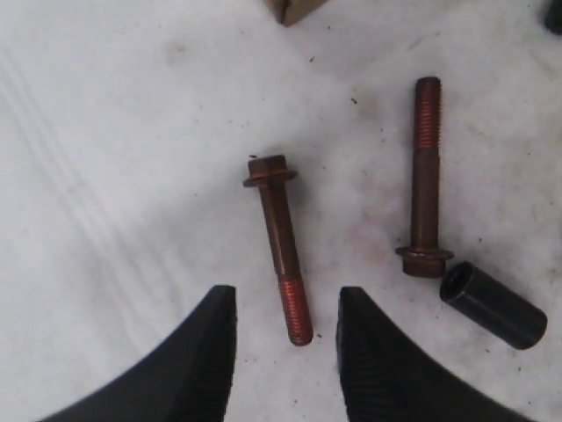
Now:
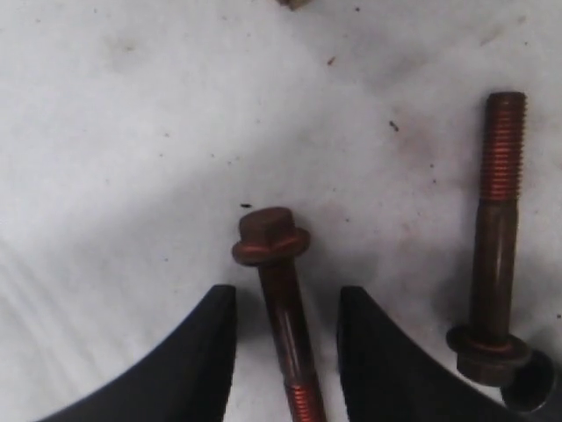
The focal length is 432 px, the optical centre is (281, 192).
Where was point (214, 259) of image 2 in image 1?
[231, 195]
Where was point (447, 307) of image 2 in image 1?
[397, 233]
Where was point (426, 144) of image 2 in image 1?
[376, 115]
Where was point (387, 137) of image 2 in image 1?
[350, 109]
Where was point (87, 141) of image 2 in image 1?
[148, 111]
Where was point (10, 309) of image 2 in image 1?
[85, 229]
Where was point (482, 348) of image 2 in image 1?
[417, 252]
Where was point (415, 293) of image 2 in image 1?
[373, 222]
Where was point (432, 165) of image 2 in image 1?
[382, 129]
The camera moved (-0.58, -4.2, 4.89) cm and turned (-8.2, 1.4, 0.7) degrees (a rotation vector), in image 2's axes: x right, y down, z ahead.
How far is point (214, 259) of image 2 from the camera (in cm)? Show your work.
In image 1: (231, 195)
Lens distortion: small
Without the rotation = (231, 195) rotated by (8.2, -1.4, -0.7) degrees = (219, 133)
Shift in y = 133 − 259 = -126 px
Pixels from centre = 133 − 192 = -59 px
Depth = (focal length × move down − pixels from centre × move ahead) ÷ shift = (432 × (-4.2) − (-59) × 4.89) ÷ (-126) = (-1814.4 − (-288.51)) ÷ (-126) = -1525.89 ÷ (-126) = 12.1 cm
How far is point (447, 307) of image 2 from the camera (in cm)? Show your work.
In image 1: (397, 233)
Lens distortion: small
Without the rotation = (397, 233) rotated by (8.2, -1.4, -0.7) degrees = (386, 170)
Shift in y = 170 − 307 = -137 px
Pixels from centre = 170 − 192 = -22 px
Depth = (focal length × move down − pixels from centre × move ahead) ÷ shift = (432 × (-4.2) − (-22) × 4.89) ÷ (-137) = (-1814.4 − (-107.58)) ÷ (-137) = -1706.82 ÷ (-137) = 12.5 cm
